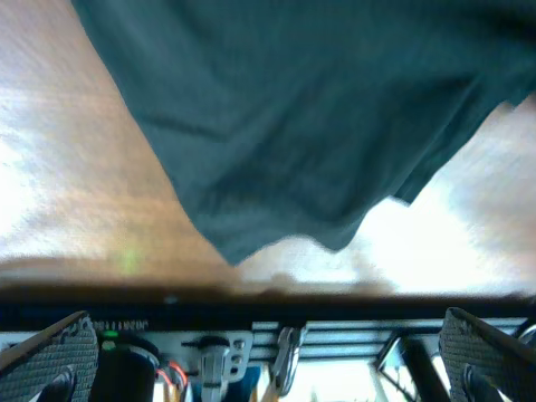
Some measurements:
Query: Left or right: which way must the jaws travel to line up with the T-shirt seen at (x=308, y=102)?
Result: right
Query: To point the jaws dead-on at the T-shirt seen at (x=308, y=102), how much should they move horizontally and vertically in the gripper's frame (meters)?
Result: right by 0.020 m; up by 0.035 m
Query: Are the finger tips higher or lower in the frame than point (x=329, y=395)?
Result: higher
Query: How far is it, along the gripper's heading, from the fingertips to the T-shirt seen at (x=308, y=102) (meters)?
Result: 0.127 m
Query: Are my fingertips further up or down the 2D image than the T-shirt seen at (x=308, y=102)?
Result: down
